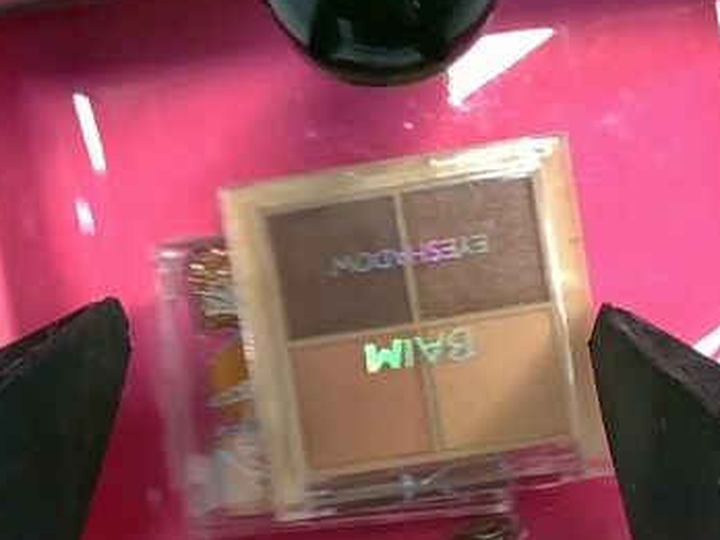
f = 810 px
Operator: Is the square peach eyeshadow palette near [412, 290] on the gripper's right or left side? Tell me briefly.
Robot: Going by the photo, right.
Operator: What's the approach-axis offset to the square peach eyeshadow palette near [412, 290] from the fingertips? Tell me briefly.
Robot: Approx. 12 mm.
